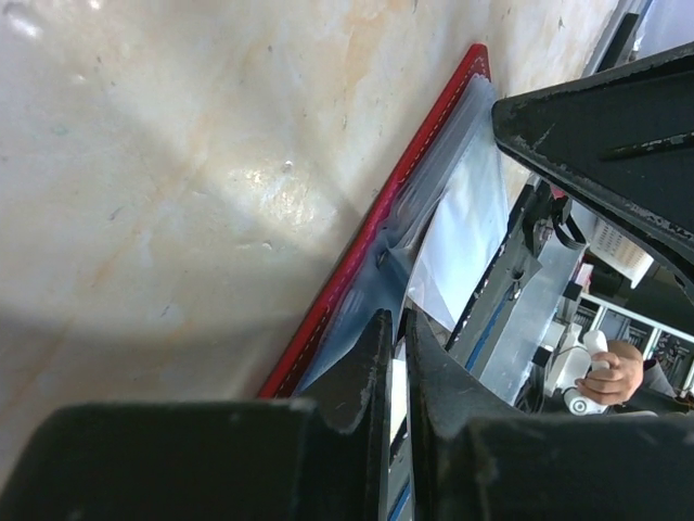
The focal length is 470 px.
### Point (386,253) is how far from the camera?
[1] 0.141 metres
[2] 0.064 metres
[1] 0.141 metres

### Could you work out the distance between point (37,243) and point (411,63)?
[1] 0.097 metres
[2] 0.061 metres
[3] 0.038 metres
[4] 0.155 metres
[1] 0.097 metres

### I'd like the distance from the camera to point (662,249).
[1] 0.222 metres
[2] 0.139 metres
[2] 0.139 metres

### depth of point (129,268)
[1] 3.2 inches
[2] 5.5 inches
[1] 3.2 inches

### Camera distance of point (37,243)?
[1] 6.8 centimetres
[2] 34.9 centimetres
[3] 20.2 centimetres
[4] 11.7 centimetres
[1] 6.8 centimetres

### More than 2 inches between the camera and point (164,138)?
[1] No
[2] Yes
[2] Yes

